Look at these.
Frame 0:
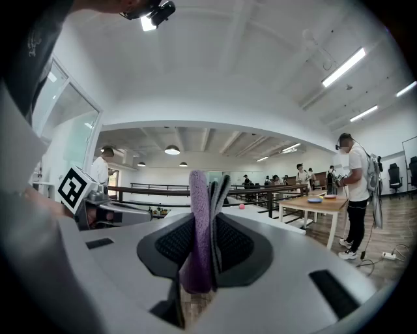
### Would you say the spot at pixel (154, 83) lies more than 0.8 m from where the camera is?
yes

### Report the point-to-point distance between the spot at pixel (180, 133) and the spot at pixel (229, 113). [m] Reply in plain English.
Straight-line distance, the spot at pixel (180, 133) to the spot at pixel (229, 113): 3.71 m.

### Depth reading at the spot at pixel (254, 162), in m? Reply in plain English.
The distance between the camera and the spot at pixel (254, 162) comes out to 6.68 m.

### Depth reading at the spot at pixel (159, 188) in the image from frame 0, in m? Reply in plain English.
The spot at pixel (159, 188) in the image from frame 0 is at a depth of 5.89 m.

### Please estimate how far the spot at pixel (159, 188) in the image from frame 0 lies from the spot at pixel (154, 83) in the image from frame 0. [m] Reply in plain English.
A string stretched from the spot at pixel (159, 188) in the image from frame 0 to the spot at pixel (154, 83) in the image from frame 0 would measure 5.69 m.

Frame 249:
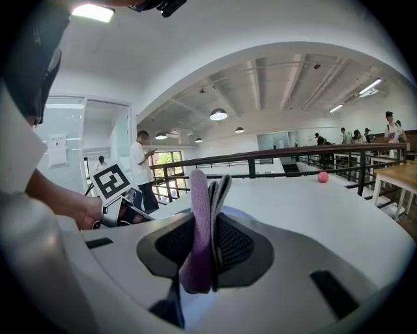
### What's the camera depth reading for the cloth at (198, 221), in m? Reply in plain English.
Looking through the camera, the cloth at (198, 221) is about 0.09 m away.

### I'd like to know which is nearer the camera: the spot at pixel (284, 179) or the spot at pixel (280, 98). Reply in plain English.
Of the spot at pixel (284, 179) and the spot at pixel (280, 98), the shallower in depth is the spot at pixel (284, 179).

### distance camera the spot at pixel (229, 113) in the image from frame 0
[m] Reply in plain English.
The depth at the spot at pixel (229, 113) in the image from frame 0 is 1.75 m.

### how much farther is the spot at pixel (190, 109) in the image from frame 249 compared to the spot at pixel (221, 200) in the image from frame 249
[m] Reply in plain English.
The depth gap between the spot at pixel (221, 200) in the image from frame 249 and the farther spot at pixel (190, 109) in the image from frame 249 is 4.33 m.

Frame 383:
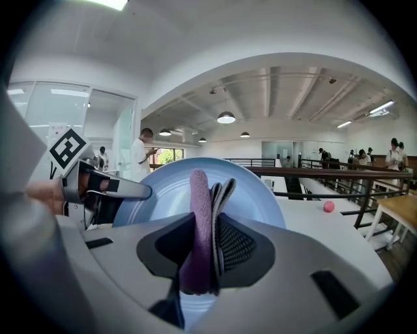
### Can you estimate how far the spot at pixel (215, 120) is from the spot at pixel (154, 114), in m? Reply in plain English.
The segment joining the spot at pixel (154, 114) and the spot at pixel (215, 120) has a length of 3.48 m.

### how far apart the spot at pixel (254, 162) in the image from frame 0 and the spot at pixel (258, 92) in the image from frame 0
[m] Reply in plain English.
Measured point to point, the spot at pixel (254, 162) in the image from frame 0 and the spot at pixel (258, 92) in the image from frame 0 are 5.37 m apart.

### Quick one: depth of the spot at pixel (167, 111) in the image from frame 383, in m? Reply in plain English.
The camera is separated from the spot at pixel (167, 111) in the image from frame 383 by 4.30 m.

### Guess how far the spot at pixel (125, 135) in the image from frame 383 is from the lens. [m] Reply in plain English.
The photo places the spot at pixel (125, 135) in the image from frame 383 at a depth of 1.55 m.

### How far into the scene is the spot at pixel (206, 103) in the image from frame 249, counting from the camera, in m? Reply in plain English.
The range from the camera to the spot at pixel (206, 103) in the image from frame 249 is 4.11 m.

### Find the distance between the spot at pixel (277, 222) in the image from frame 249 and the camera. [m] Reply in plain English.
Looking through the camera, the spot at pixel (277, 222) in the image from frame 249 is about 0.28 m away.

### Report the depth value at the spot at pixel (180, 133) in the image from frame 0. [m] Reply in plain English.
From the lens, the spot at pixel (180, 133) in the image from frame 0 is about 4.89 m away.

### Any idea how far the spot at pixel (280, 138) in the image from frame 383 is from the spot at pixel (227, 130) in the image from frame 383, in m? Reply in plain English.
The actual distance between the spot at pixel (280, 138) in the image from frame 383 and the spot at pixel (227, 130) in the image from frame 383 is close to 3.42 m.

